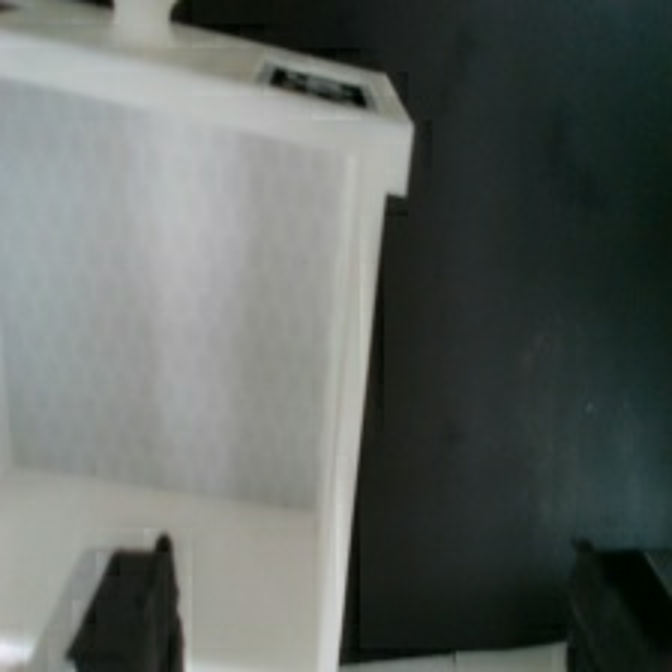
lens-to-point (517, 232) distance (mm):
138
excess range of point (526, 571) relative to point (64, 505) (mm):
23
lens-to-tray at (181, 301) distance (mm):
139
